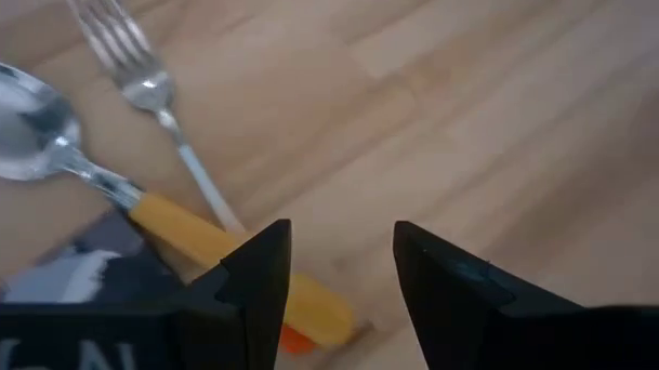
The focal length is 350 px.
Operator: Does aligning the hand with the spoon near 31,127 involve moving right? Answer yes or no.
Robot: No.
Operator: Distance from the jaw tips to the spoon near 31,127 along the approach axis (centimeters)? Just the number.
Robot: 4.1
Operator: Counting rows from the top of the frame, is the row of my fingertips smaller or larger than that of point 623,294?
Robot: Smaller.
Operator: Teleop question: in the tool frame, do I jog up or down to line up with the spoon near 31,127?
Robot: up
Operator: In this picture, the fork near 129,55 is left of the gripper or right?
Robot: left
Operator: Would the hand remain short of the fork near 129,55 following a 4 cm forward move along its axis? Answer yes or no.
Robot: Yes.
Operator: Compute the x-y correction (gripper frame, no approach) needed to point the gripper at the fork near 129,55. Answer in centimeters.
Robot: 9.5 left and 5.4 up
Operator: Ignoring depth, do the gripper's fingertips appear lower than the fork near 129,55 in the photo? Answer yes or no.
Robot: Yes.
